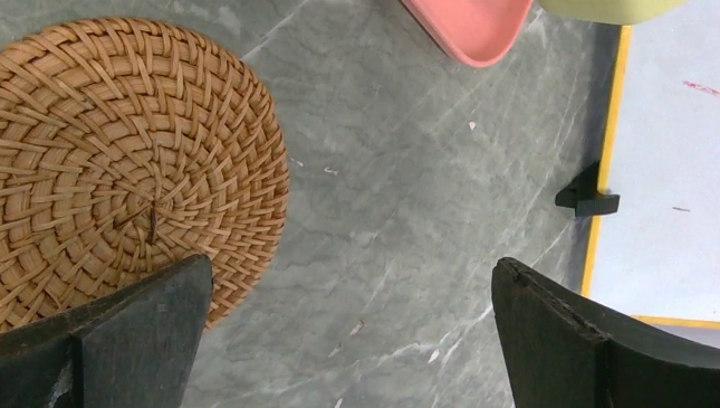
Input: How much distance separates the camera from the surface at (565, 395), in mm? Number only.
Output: 91
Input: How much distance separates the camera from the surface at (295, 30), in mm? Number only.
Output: 162
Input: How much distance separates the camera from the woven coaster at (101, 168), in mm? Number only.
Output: 121
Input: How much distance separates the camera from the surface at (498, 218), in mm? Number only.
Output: 293
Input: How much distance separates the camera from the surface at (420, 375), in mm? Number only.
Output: 277
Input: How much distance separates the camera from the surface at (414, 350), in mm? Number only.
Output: 266
